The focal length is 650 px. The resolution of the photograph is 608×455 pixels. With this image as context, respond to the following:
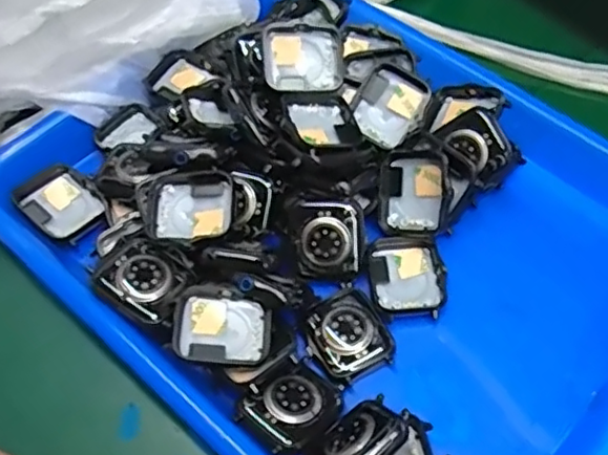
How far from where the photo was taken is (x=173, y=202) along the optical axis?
1.088 ft

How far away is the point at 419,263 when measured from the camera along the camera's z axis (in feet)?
1.091

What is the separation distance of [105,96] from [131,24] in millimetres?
45

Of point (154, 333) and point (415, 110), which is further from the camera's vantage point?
point (415, 110)

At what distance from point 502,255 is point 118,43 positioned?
0.248 m

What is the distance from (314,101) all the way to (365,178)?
5.3cm

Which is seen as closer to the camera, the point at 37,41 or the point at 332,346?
the point at 332,346

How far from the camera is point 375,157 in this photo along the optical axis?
33.5 centimetres

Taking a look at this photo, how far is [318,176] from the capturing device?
1.101 ft

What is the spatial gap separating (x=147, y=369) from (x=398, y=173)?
159 millimetres

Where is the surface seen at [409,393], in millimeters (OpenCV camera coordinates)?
(50, 79, 299)

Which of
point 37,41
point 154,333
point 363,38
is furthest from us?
point 363,38

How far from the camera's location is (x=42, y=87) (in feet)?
1.222

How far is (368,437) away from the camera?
26.1 centimetres

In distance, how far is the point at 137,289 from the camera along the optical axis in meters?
0.302

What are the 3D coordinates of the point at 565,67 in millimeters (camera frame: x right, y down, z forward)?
(165, -101, 403)

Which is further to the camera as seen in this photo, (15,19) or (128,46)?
(128,46)

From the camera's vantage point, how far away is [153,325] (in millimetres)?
295

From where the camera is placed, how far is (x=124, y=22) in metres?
0.381

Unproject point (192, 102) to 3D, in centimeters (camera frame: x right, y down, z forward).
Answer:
(-5.9, -6.7, 35.8)

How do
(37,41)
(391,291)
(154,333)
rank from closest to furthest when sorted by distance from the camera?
1. (154,333)
2. (391,291)
3. (37,41)

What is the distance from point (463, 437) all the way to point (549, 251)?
112 millimetres

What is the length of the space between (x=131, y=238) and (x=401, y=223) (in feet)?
0.447
